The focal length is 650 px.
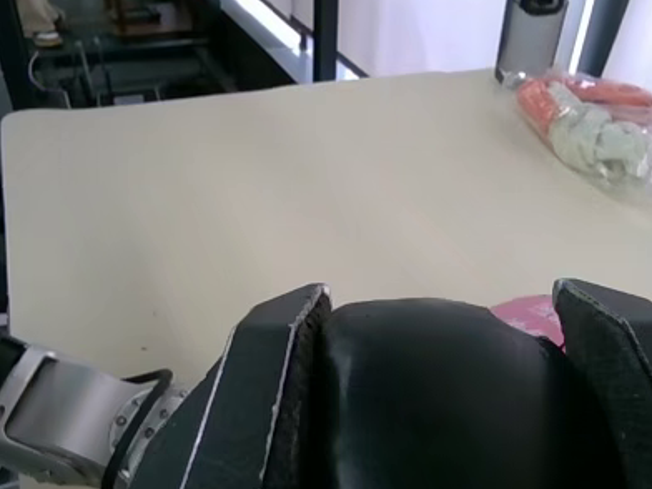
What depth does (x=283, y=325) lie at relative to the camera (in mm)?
79

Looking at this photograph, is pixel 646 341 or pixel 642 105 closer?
pixel 646 341

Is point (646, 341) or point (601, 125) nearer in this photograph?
point (646, 341)

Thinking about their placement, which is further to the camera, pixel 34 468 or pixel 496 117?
pixel 496 117

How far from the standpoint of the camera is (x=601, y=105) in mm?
802

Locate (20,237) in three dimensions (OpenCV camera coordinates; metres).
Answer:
(-0.289, -0.007, 0.639)

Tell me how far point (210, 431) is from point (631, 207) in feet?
2.446

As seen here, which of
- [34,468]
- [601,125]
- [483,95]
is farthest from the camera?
[483,95]

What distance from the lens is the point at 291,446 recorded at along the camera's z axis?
0.068 m

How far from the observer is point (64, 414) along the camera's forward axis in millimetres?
350

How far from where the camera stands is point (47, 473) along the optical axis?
352 mm

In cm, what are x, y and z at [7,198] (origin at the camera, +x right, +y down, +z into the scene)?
(-32.6, -4.7, 69.1)

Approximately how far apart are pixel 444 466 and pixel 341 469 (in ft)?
0.036

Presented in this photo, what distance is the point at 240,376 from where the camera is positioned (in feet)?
0.231

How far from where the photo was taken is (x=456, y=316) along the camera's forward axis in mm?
87

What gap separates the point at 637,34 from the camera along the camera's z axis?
102.7 centimetres

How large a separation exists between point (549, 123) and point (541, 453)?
0.784 meters

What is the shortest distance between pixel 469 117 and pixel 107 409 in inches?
26.73

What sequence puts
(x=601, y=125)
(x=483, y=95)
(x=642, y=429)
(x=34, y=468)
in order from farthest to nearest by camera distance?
(x=483, y=95) → (x=601, y=125) → (x=34, y=468) → (x=642, y=429)

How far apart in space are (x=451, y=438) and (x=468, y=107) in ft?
2.952

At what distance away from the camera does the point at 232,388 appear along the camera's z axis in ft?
0.226

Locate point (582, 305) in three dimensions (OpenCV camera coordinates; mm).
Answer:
(34, 8, 83)

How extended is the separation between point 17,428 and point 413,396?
12.71 inches
